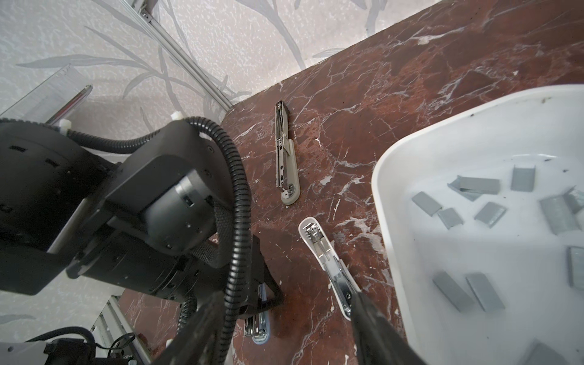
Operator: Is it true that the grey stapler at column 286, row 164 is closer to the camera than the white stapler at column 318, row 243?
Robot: No.
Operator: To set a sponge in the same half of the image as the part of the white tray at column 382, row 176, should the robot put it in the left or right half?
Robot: Right.
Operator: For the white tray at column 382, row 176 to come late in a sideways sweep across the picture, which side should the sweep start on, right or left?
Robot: Left.
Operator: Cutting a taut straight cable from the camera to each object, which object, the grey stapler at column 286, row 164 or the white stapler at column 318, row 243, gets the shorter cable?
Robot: The white stapler.
